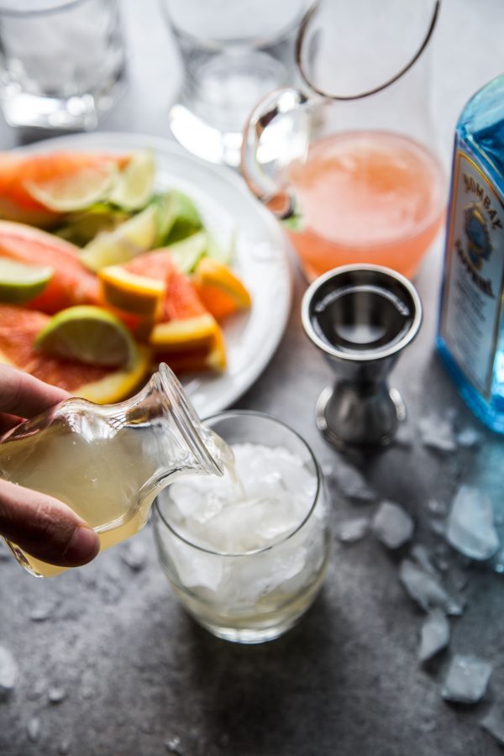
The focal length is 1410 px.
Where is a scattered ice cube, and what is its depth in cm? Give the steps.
Pixel: (472, 524)
Endpoints: (464, 485), (479, 559)
Size in pixels = √((479 - 464)² + (559 - 485)²) = 76 px
Actual size ≈ 3.6 cm
Distance = focal length × actual size / size in pixels = 1410 × 3.6 / 76 = 66.8 cm
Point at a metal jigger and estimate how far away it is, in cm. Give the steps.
Pixel: (360, 350)
Endpoints: (359, 446), (362, 266)
Size in pixels = √((362 - 359)² + (446 - 266)²) = 180 px
Actual size ≈ 8.6 cm
Distance = focal length × actual size / size in pixels = 1410 × 8.6 / 180 = 67.4 cm
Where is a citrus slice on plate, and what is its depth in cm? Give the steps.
Pixel: (86, 337)
Endpoints: (40, 331), (133, 344)
Size in pixels = √((133 - 40)² + (344 - 331)²) = 94 px
Actual size ≈ 4.7 cm
Distance = focal length × actual size / size in pixels = 1410 × 4.7 / 94 = 70.5 cm
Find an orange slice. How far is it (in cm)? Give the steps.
Pixel: (187, 329)
Endpoints: (171, 275), (202, 368)
Size in pixels = √((202 - 171)² + (368 - 275)²) = 98 px
Actual size ≈ 5.0 cm
Distance = focal length × actual size / size in pixels = 1410 × 5.0 / 98 = 71.9 cm
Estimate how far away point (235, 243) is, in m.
0.767
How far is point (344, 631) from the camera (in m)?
0.661
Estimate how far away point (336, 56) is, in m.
0.739
